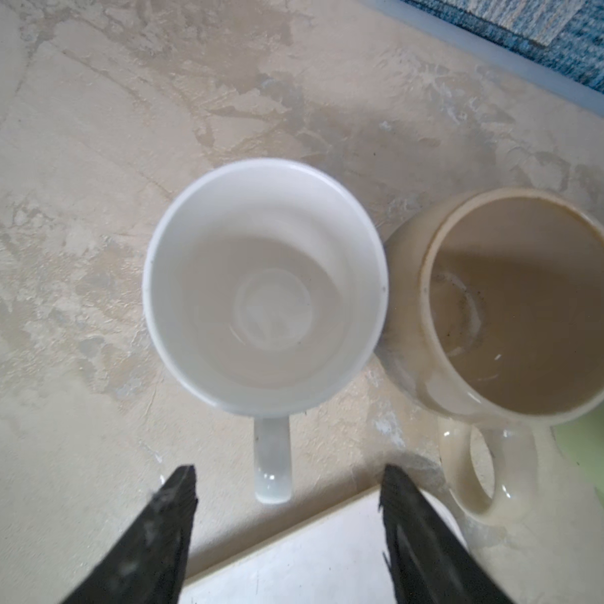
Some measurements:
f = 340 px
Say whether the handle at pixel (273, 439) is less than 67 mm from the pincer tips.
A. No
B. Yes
B.

